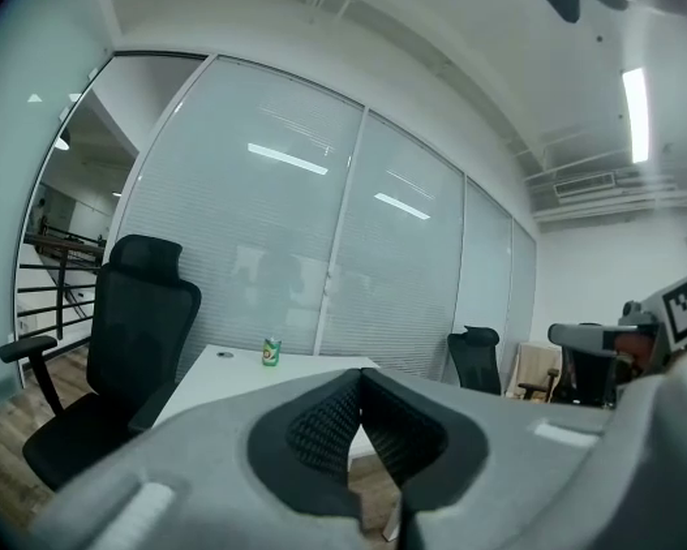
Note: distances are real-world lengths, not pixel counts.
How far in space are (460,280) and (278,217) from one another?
1470 mm

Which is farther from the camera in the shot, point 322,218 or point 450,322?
point 450,322

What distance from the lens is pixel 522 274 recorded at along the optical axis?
211.1cm

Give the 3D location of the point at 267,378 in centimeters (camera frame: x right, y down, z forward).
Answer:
(-26.8, 35.8, 62.3)

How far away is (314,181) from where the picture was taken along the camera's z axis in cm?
104.0

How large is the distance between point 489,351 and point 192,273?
2.088 metres

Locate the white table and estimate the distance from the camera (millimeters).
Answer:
[226,377], 554 millimeters

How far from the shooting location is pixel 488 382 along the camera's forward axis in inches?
46.33

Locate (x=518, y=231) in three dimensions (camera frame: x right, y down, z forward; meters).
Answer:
(2.410, -0.623, 2.096)

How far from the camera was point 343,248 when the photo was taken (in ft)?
3.583

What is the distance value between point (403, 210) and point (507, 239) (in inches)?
68.11

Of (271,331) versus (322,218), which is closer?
(271,331)

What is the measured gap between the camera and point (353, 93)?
1.132m

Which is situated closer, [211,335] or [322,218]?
[211,335]

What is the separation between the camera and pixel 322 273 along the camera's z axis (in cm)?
105.2

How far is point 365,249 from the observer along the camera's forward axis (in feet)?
3.763

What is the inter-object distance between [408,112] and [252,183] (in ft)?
4.647

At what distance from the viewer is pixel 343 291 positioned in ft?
3.567
